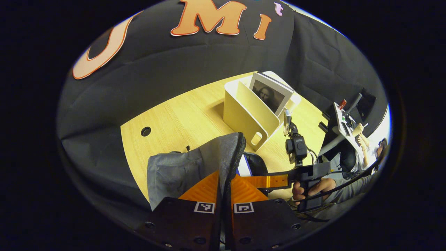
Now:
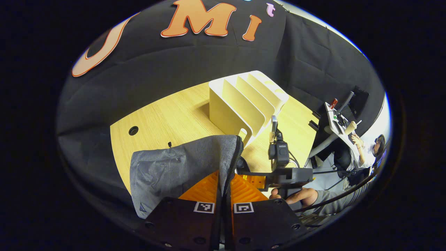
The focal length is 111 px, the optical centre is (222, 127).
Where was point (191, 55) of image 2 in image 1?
[202, 54]
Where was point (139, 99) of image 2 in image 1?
[150, 99]
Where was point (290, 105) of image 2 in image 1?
[301, 106]
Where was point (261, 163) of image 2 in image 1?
[272, 164]
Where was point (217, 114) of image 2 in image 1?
[232, 116]
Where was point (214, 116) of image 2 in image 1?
[229, 118]
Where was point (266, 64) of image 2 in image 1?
[277, 63]
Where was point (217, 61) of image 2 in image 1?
[228, 61]
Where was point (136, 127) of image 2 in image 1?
[148, 128]
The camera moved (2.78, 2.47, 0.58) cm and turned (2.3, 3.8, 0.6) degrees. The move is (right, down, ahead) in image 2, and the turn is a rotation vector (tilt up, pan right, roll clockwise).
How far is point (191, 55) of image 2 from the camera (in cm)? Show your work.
Same point in image 1: (202, 54)
Lens distortion: too large to triangulate
Depth ≈ 43.0 cm
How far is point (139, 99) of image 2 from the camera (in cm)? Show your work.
Same point in image 1: (150, 99)
Lens distortion: too large to triangulate
Depth ≈ 44.3 cm
